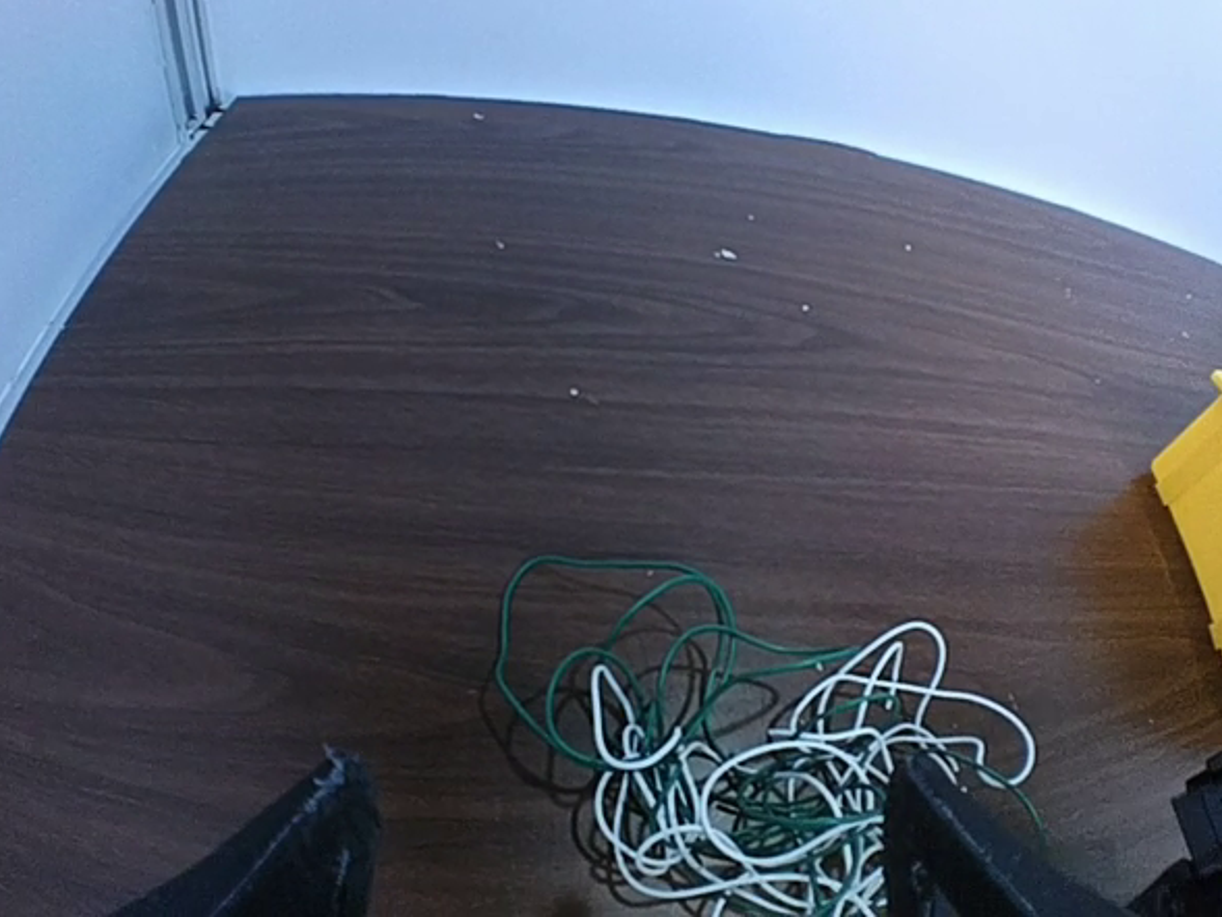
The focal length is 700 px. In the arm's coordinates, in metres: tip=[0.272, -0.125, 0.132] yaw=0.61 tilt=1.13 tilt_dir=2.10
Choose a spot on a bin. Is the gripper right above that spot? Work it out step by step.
Bin: pixel (1210, 471)
Going straight down, the gripper lands at: (560, 869)
Offset right in the picture ≈ 0.328 m
Offset up in the picture ≈ 0.151 m
Picture right, in the arm's axes = (cos(yaw), sin(yaw)) = (cos(0.61), sin(0.61)) = (0.820, 0.573)
Picture up, in the arm's axes = (-sin(yaw), cos(yaw)) = (-0.573, 0.820)
Move = offset right × picture right + offset up × picture up = 0.328 × (0.820, 0.573) + 0.151 × (-0.573, 0.820) = (0.182, 0.312) m
Goal = tip + move = (0.272, -0.125) + (0.182, 0.312) = (0.454, 0.187) m
Distance to move = √(0.182² + 0.312²) = 0.361 m
Lined up (within 0.02 m)? 0.361 ≥ 0.02, so no
